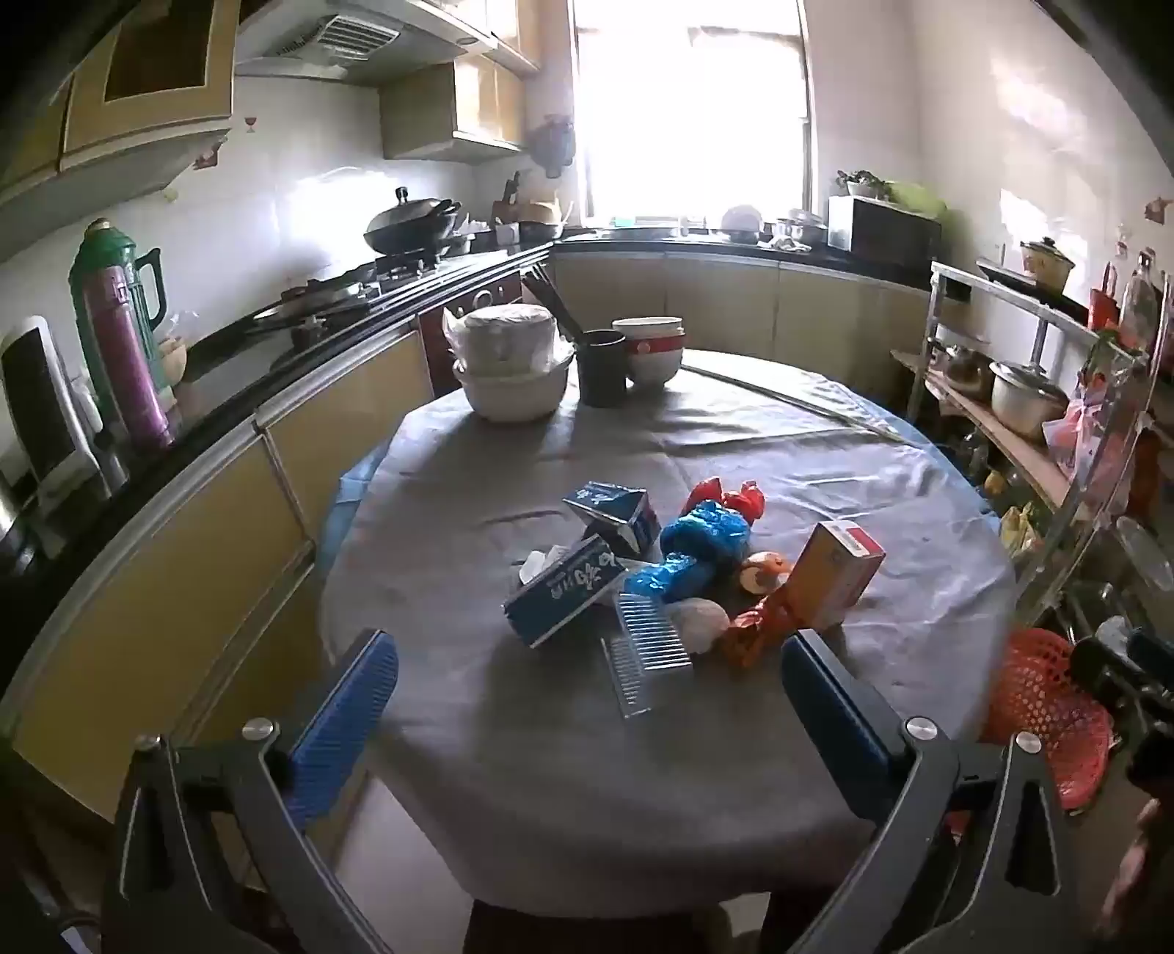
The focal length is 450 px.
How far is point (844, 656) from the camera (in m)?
0.311
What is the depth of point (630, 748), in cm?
27.4
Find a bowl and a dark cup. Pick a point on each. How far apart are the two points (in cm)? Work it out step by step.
Bowl: pixel (515, 398), depth ~ 61.9 cm
Dark cup: pixel (601, 356), depth ~ 64.8 cm
Difference in the image plane ~ 14.2 cm
Depth difference = 64.8 - 61.9 = 2.9 cm
Distance = sqrt(difference in the image plane**2 + depth difference**2) = sqrt(14.2**2 + 2.9**2) = 14.5 cm
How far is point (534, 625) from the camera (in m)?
0.308
